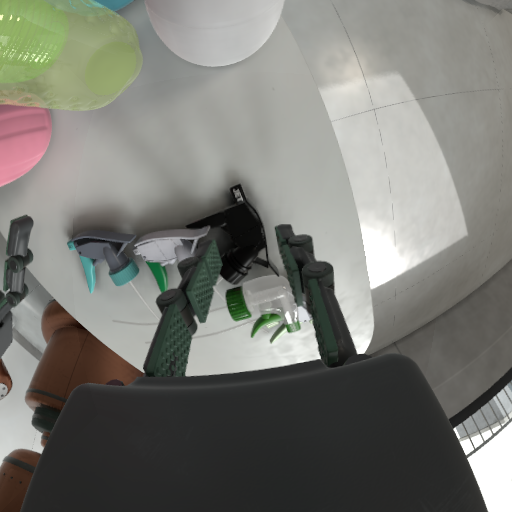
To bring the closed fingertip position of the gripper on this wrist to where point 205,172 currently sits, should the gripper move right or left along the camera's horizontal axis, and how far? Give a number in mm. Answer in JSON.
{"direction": "left", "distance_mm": 38}

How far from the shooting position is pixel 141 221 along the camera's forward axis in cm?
20.9

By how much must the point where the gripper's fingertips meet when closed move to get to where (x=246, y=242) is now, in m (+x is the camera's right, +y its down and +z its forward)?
(-0.002, -0.013, 0.045)

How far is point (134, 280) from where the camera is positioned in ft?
0.80

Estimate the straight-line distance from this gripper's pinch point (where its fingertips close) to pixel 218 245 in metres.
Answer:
0.07

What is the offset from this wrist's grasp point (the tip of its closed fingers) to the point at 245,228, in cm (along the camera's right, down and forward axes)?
(-0.3, -2.6, 3.9)

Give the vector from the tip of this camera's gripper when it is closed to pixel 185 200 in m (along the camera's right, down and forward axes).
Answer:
(-0.058, -0.052, 0.035)

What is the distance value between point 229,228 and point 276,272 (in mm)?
63

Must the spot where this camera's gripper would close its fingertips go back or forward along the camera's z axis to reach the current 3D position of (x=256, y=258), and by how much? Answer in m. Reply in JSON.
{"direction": "forward", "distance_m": 0.060}

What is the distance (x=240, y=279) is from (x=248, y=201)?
0.07 meters

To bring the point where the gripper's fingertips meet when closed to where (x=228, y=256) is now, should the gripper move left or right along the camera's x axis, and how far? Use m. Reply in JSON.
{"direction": "left", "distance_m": 0.020}

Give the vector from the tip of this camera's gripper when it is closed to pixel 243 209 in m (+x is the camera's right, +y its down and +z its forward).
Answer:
(-0.004, -0.042, 0.032)

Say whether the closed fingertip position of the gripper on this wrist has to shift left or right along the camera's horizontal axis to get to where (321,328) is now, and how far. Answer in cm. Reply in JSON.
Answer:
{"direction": "right", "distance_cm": 2.9}

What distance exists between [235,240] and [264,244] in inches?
1.07

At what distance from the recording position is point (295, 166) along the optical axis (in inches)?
7.90

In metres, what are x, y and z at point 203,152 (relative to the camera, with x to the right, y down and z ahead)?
(-0.045, -0.089, 0.184)

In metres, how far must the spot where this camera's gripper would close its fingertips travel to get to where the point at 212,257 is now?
0.03

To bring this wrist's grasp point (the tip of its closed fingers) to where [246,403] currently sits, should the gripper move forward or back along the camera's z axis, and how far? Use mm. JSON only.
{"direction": "back", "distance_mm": 131}

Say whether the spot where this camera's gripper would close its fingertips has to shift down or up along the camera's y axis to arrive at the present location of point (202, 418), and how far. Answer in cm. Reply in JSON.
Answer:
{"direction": "down", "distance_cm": 3.0}

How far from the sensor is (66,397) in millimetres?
369
